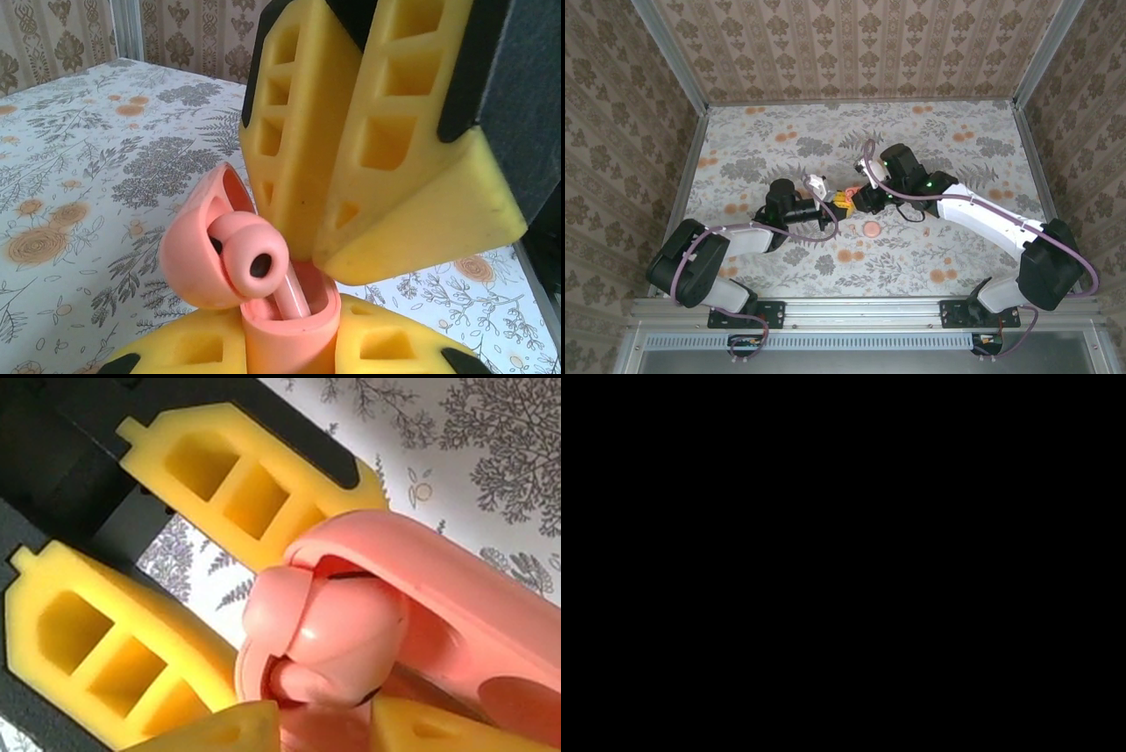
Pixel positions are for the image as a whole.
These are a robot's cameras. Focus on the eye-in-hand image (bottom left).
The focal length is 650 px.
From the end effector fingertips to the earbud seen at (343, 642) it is 1.7 cm.
